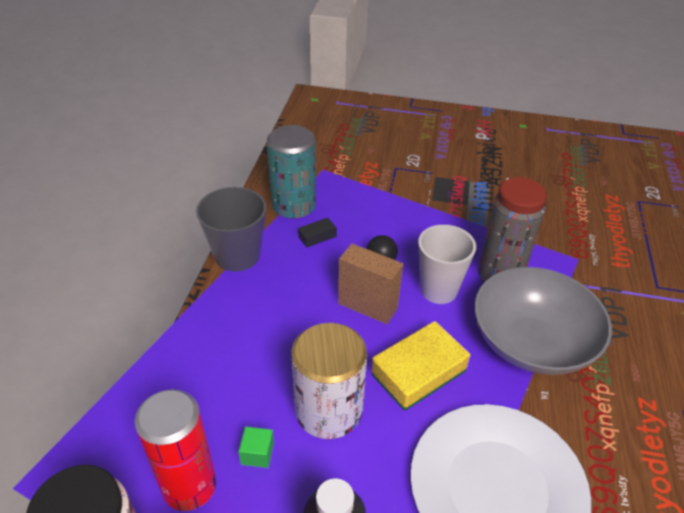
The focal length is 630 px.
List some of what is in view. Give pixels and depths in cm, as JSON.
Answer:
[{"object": "jar", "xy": [512, 226], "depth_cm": 75.0}, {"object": "cup", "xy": [231, 216], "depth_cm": 86.2}, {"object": "sponge", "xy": [419, 364], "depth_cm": 70.1}]

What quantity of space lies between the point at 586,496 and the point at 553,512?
0.04m

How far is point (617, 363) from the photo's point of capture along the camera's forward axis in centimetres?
74.9

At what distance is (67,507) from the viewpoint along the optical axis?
0.49 metres

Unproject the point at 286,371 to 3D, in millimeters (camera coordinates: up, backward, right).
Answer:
(-132, -732, -64)

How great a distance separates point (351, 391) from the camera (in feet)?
2.03

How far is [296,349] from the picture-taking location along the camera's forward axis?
2.026 ft

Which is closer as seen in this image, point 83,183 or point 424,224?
point 424,224

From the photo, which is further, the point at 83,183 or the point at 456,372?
the point at 83,183

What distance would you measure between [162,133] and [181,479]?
208.7cm

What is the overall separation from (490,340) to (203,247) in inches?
56.58

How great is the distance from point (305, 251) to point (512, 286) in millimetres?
281

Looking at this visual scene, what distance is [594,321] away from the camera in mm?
756

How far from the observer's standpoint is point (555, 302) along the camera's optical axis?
79.4 centimetres

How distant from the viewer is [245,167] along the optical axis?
2.32m

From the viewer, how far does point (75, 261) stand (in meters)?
1.96

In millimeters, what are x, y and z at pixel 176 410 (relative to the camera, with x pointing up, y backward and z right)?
(-131, -539, -140)
